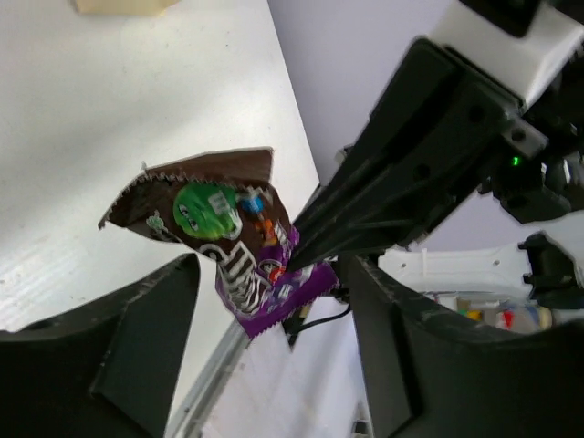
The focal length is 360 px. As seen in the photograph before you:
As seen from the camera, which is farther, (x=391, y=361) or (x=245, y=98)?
(x=245, y=98)

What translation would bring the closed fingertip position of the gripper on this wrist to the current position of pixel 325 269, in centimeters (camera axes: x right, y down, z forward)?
(2.9, 1.1, 6.2)

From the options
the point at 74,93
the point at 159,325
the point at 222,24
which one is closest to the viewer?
the point at 159,325

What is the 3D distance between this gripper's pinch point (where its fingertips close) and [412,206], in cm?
8.4

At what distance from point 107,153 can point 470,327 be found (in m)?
0.31

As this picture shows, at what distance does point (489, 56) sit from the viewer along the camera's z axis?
141mm

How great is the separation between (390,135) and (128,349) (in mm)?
135

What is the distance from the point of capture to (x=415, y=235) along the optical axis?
20.9 centimetres

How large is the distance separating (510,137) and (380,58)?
580mm

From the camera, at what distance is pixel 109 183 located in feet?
1.00

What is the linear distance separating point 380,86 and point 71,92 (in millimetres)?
562

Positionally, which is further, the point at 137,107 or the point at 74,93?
the point at 137,107

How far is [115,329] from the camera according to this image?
0.256ft

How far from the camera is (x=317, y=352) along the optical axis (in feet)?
2.21

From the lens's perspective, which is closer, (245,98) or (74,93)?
(74,93)

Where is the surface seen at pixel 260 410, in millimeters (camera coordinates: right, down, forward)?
(-33, 253, 480)

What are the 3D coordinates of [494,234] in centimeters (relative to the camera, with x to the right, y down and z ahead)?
(44.6, 2.5, 75.9)

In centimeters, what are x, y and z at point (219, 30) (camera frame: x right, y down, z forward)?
(-8.8, -25.9, 47.9)

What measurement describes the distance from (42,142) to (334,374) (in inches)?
26.58

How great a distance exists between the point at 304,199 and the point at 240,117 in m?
0.23

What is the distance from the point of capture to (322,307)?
0.72 metres

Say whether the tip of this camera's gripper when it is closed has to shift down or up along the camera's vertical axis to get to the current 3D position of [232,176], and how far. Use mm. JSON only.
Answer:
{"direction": "up", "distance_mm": 32}

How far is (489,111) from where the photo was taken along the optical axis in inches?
5.60

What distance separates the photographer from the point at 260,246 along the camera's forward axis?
143 millimetres

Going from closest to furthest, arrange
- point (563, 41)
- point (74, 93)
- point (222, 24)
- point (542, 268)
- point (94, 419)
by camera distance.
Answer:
point (94, 419) → point (563, 41) → point (74, 93) → point (542, 268) → point (222, 24)

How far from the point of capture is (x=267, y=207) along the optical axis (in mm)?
136

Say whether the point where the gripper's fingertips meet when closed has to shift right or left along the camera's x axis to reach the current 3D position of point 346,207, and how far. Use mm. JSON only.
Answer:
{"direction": "right", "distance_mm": 35}
